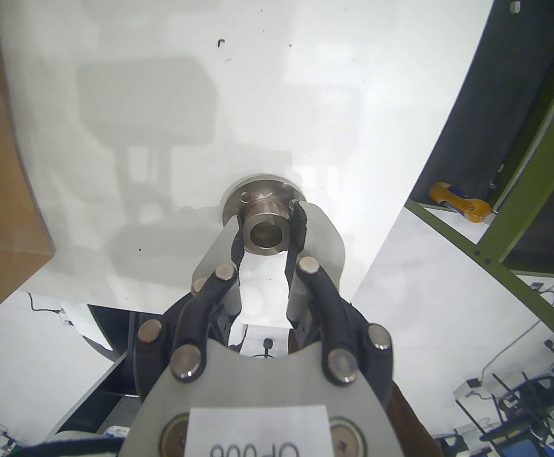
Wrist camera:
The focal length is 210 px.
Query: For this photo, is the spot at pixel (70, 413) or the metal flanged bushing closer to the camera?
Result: the metal flanged bushing
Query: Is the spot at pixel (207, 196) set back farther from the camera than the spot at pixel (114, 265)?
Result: no
